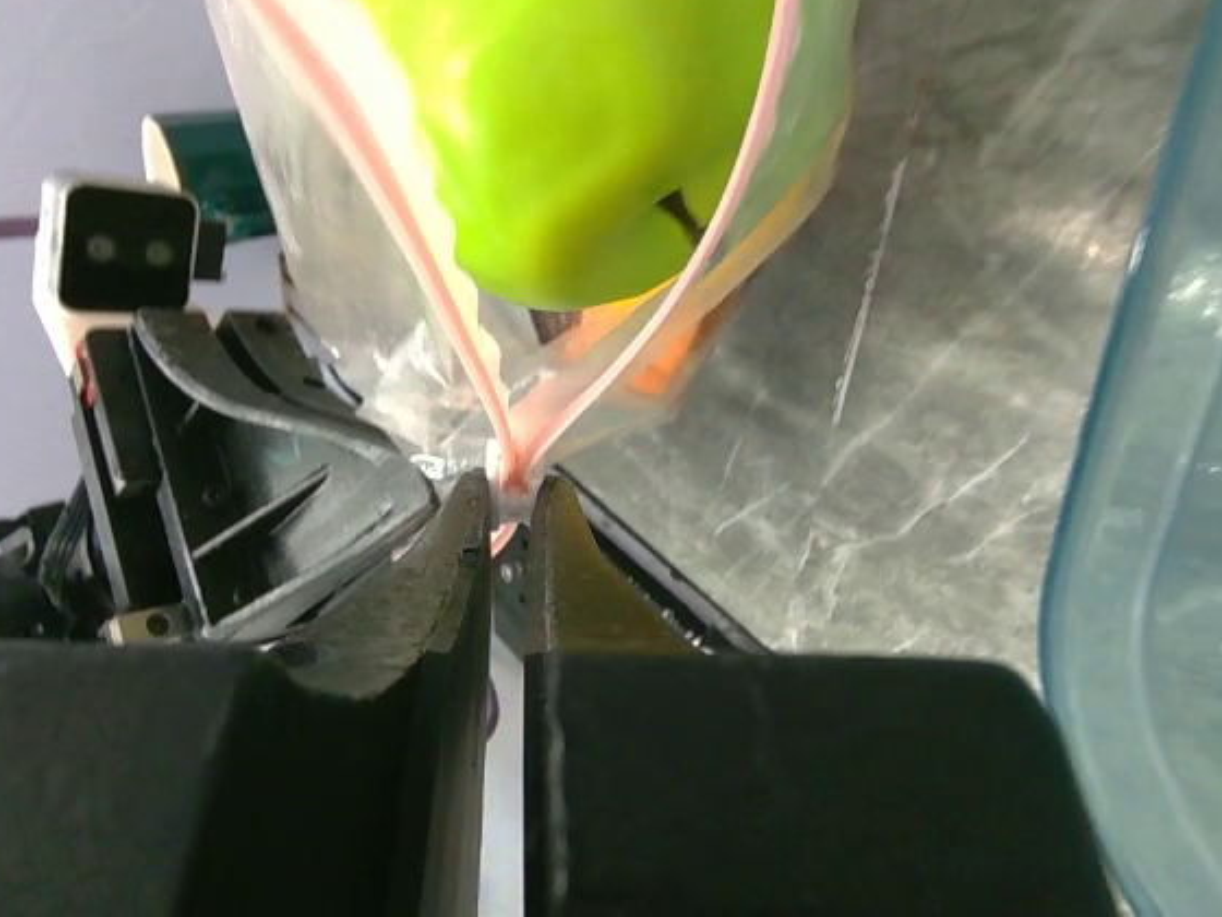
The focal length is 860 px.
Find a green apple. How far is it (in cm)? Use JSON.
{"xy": [570, 16], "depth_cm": 12.7}
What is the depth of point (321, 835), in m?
0.048
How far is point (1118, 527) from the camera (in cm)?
20.9
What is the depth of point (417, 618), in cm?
8.5
